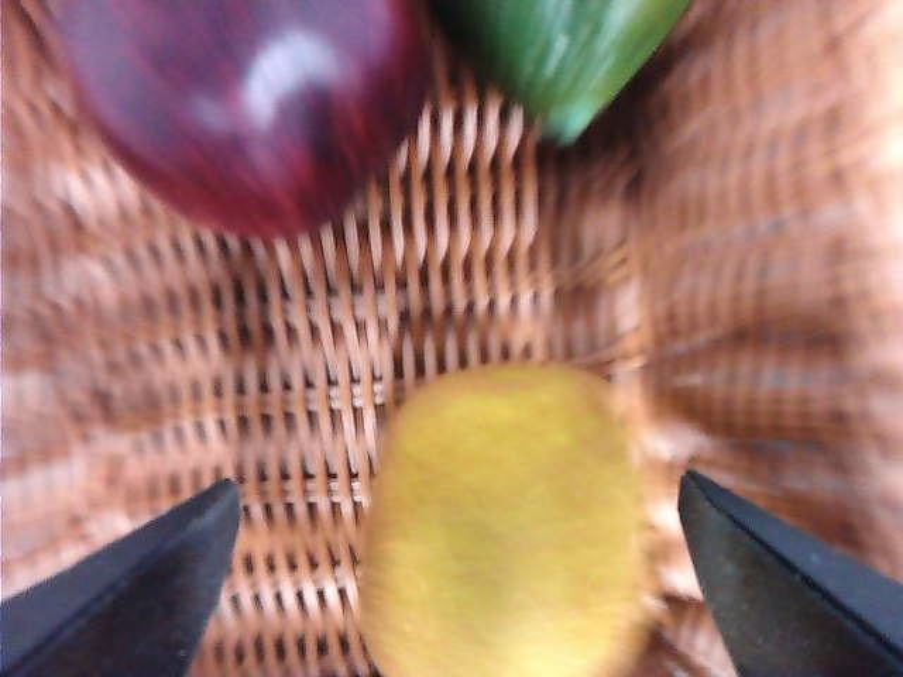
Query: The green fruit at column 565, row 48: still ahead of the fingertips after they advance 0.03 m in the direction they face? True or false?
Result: False.
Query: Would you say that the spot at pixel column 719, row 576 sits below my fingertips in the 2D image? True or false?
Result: True.
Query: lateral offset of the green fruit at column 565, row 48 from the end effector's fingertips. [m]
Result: Right 0.016 m.
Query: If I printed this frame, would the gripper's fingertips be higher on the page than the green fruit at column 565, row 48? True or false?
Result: False.
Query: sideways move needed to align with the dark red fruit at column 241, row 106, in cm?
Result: Left 3.4 cm.
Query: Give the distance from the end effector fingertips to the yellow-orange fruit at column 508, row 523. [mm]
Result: Approximately 17 mm.
